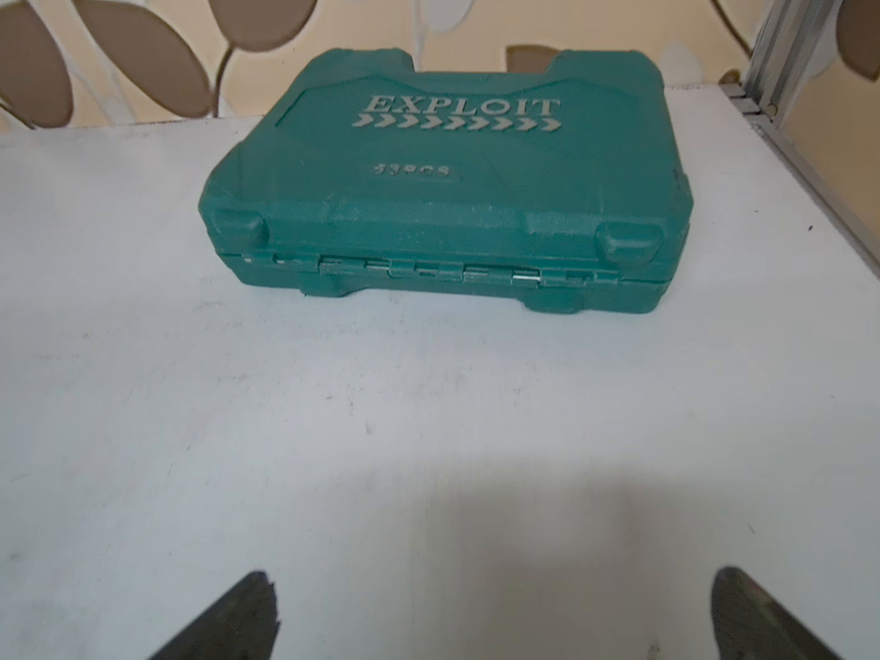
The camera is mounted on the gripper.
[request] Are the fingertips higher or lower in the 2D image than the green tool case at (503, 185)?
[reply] Lower.
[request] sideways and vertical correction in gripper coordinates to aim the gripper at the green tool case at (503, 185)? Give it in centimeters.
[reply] Right 0.7 cm and up 5.8 cm.
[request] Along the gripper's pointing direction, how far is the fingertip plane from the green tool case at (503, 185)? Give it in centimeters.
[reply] 15.9 cm.
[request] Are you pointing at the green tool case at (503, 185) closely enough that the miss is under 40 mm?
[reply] No.
